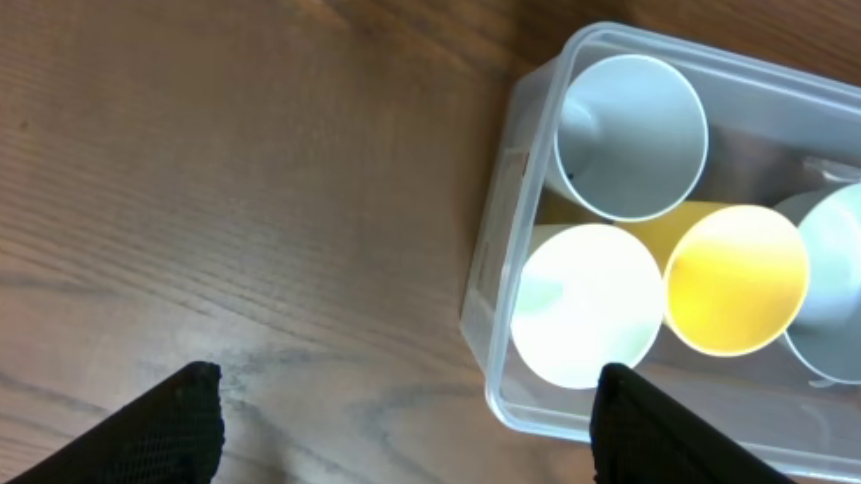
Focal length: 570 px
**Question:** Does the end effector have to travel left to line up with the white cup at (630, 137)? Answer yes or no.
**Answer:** No

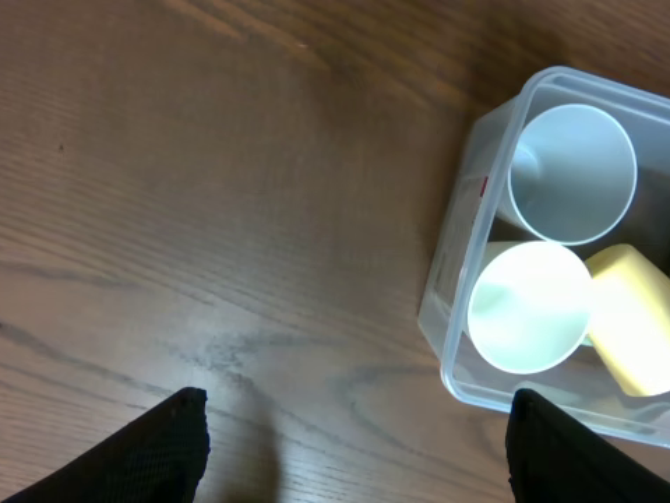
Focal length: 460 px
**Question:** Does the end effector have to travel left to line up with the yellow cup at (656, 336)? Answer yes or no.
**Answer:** No

